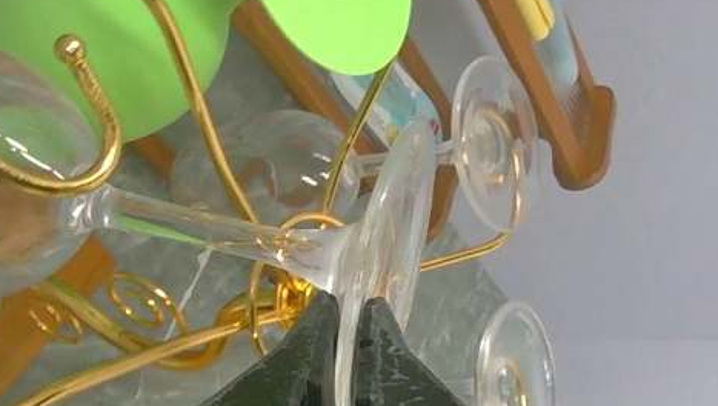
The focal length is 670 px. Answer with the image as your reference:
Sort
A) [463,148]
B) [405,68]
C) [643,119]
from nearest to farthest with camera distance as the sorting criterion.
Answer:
[463,148], [405,68], [643,119]

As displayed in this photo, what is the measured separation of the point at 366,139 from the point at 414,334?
0.369 m

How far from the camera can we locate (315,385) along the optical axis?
9.2 centimetres

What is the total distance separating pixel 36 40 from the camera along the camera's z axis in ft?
0.776

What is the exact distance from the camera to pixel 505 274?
99.4 cm

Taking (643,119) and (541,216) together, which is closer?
(643,119)

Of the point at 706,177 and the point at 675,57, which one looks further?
the point at 706,177

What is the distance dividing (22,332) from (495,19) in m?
0.362

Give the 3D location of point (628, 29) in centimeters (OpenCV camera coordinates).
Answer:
(25.2, -16.1, 61.4)

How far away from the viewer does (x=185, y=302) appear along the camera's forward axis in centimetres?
55.5

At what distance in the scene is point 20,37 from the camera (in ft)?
0.779

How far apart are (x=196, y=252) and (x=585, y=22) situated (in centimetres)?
41.5

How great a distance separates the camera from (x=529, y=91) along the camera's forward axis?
452mm

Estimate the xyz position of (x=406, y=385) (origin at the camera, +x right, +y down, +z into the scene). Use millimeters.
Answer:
(7, 25, 91)

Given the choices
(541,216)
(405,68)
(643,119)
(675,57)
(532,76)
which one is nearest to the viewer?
(532,76)

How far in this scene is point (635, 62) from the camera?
0.638 m

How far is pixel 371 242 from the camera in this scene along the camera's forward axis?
5.95 inches

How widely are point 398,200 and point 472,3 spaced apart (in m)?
0.520

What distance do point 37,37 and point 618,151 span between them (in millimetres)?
638

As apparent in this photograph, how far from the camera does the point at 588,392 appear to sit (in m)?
1.002

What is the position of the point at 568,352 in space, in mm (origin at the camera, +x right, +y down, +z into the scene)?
(344, 246, 1065)

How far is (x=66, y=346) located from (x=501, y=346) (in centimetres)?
34.4

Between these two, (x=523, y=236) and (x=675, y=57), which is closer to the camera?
(x=675, y=57)
